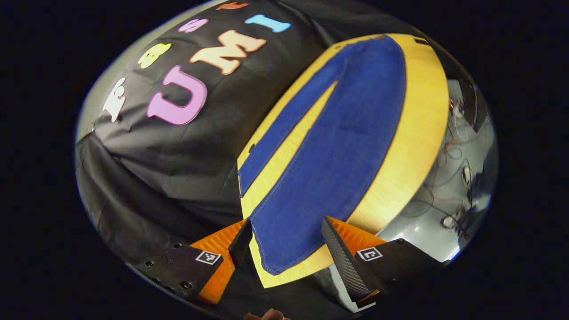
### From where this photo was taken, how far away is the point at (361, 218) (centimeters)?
14.9 cm, roughly.

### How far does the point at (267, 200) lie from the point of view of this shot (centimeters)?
34.1 cm from the camera.

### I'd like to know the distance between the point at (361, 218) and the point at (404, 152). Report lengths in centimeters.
11.4 cm or so.

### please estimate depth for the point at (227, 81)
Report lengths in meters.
I'd estimate 0.522 m.

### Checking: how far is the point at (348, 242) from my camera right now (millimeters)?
It's about 86 mm away.

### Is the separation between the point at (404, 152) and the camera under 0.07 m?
No

